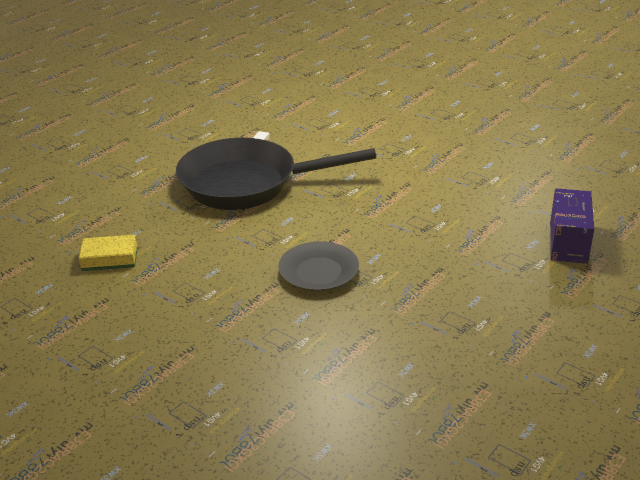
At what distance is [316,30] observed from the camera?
2.506 metres

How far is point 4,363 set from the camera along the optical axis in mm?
1403

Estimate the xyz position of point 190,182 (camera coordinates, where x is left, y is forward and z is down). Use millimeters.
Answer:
(266, 1828, -118)

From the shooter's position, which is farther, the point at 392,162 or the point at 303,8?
the point at 303,8

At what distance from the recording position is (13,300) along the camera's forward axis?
5.034 feet

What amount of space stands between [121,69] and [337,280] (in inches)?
42.72

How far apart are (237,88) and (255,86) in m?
0.045

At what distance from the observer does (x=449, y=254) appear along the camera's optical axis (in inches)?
63.40

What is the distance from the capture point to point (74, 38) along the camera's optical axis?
8.221 ft

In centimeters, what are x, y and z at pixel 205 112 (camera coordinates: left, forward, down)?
(27.1, 210.5, -30.2)

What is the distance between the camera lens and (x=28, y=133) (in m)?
2.041

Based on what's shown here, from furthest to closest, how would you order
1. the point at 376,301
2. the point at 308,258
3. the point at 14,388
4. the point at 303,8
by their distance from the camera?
the point at 303,8 > the point at 308,258 > the point at 376,301 > the point at 14,388

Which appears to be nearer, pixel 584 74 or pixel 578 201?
pixel 578 201

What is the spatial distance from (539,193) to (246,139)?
0.620 metres

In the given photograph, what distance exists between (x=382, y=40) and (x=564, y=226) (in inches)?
41.91

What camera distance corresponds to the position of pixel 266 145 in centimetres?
188.7

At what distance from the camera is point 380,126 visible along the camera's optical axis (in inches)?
79.64
